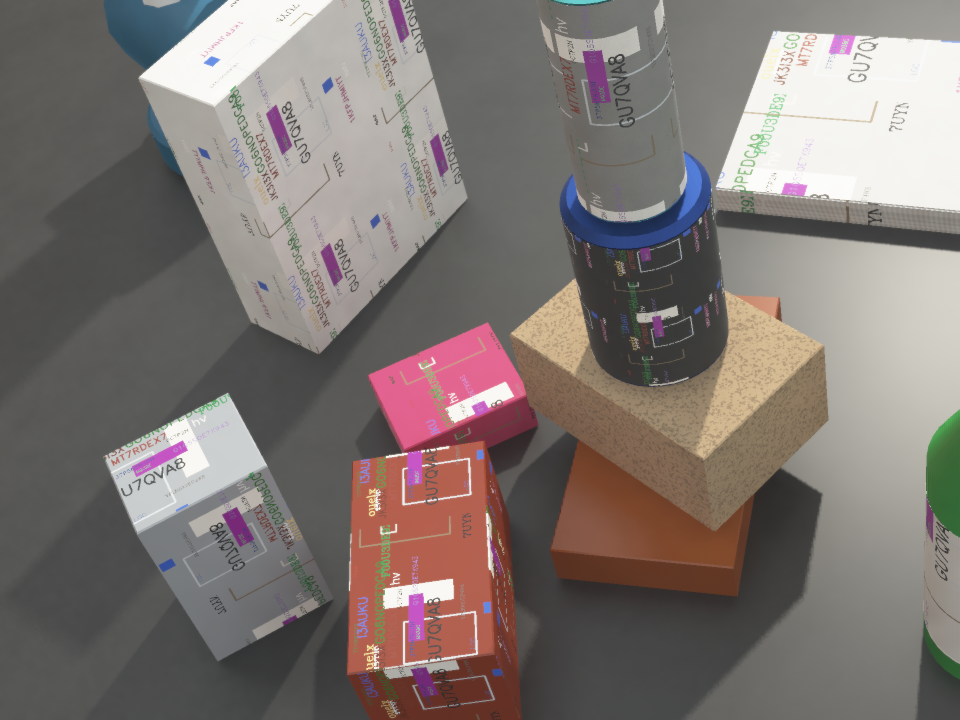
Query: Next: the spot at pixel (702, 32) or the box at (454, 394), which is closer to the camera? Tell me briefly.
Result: The box at (454, 394), by the look of it.
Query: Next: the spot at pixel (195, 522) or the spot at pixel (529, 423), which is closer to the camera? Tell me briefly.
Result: The spot at pixel (195, 522), by the look of it.
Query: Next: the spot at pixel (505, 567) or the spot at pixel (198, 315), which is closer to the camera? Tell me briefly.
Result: The spot at pixel (505, 567), by the look of it.
